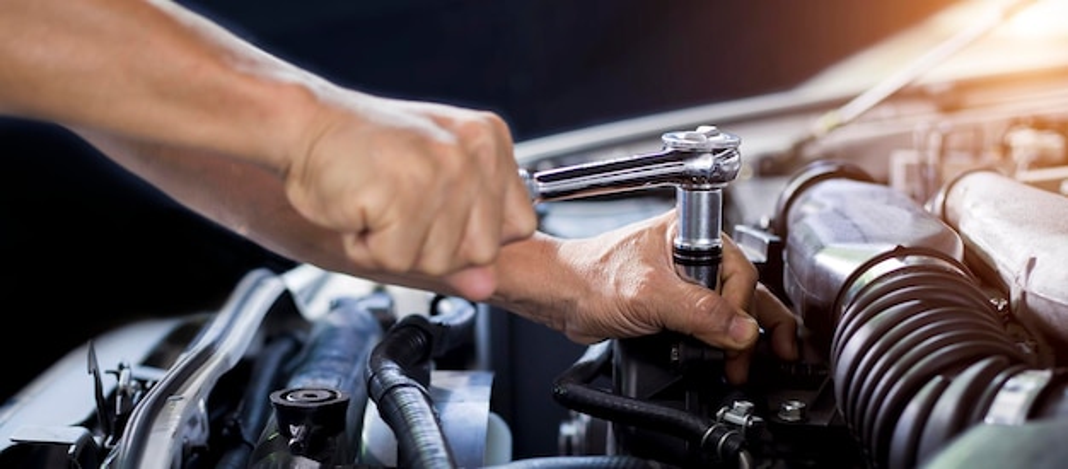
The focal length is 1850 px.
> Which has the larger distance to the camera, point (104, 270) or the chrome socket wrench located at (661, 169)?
point (104, 270)
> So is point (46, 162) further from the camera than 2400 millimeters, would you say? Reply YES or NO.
NO
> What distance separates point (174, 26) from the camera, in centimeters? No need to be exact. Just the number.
95
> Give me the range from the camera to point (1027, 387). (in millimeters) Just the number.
940
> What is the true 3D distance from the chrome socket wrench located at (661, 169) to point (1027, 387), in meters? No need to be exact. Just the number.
0.28
